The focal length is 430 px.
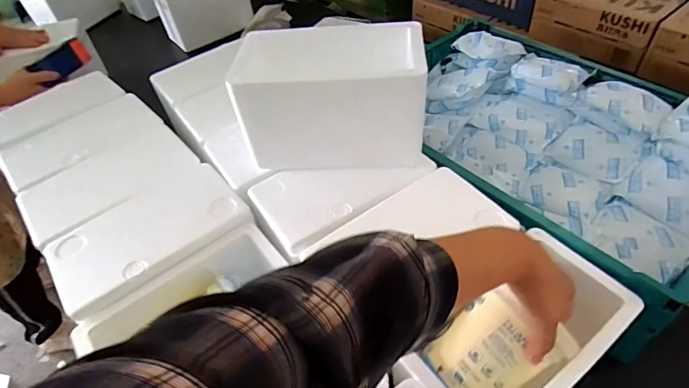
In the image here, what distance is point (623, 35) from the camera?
0.897 metres

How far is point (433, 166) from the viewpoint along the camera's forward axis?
0.630 meters

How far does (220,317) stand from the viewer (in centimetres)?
24.2

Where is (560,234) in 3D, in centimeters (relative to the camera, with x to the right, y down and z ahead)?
(27.3, 5.2, 53.8)

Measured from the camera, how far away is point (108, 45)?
1386 millimetres

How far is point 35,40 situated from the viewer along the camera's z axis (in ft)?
3.502

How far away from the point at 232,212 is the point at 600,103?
2.041 ft

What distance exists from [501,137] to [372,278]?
22.18 inches

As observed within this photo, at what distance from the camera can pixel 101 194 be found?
0.644 metres

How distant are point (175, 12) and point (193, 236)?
2.968 ft

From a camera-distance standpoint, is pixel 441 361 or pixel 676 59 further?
pixel 676 59

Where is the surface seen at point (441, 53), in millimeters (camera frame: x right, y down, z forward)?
(210, -303, 917)

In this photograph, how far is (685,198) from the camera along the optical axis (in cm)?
62.2

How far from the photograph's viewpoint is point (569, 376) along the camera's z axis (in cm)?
44.0

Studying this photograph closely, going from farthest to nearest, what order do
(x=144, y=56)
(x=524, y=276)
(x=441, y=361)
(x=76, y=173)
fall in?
(x=144, y=56) > (x=76, y=173) > (x=441, y=361) > (x=524, y=276)

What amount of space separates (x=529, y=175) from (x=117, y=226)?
65.3cm

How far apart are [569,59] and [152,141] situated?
776mm

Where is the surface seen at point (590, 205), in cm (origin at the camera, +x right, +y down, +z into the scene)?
(38.6, 1.9, 66.8)

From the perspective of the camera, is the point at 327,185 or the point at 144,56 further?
the point at 144,56

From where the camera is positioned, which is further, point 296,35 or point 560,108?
point 560,108

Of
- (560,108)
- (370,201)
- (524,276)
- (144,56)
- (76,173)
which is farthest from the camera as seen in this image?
(144,56)

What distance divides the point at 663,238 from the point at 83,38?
4.262ft

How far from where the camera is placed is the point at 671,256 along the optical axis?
582mm
